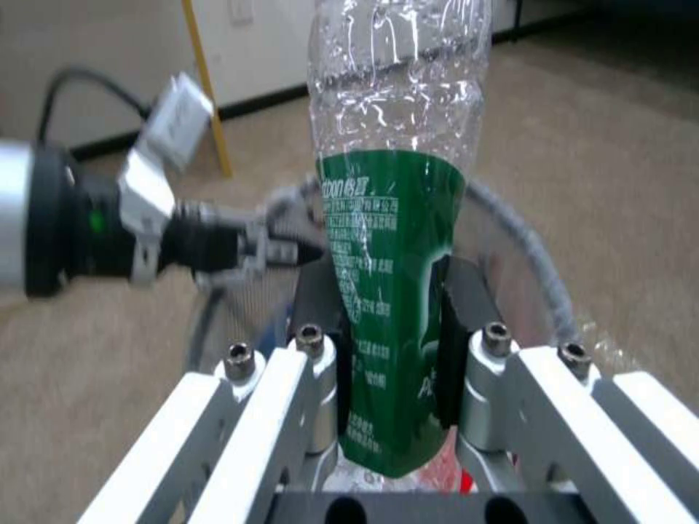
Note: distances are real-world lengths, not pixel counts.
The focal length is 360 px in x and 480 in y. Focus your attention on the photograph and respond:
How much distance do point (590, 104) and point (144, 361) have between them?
5.182 ft

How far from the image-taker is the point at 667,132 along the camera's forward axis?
113.0 cm

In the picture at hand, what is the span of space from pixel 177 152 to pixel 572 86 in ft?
5.446

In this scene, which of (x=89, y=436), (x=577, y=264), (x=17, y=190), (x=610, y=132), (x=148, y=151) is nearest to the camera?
(x=17, y=190)

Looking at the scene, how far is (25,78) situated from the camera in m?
1.309

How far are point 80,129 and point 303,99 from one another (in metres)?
0.929

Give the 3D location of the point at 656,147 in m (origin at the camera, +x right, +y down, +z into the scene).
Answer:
(0.929, -0.255, 1.080)

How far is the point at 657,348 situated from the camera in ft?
2.094

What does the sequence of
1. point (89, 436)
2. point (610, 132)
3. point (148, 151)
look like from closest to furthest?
1. point (148, 151)
2. point (89, 436)
3. point (610, 132)

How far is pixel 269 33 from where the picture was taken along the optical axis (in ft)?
5.008

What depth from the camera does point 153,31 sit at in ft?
4.573

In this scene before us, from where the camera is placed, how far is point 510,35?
6.534 ft

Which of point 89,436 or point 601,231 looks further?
point 601,231

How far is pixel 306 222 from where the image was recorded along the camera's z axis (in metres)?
0.295

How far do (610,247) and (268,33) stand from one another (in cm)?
138.5

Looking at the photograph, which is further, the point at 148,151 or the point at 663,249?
the point at 663,249

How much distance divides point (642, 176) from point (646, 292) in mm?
409

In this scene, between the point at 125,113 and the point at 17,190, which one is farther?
the point at 125,113

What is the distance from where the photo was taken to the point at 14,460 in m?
0.613

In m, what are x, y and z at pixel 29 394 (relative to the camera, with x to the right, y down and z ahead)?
(-0.634, 0.200, 0.693)

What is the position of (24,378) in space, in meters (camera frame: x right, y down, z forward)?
(-0.667, 0.184, 0.718)

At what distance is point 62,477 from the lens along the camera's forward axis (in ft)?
1.916

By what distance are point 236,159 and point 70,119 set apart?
0.737m
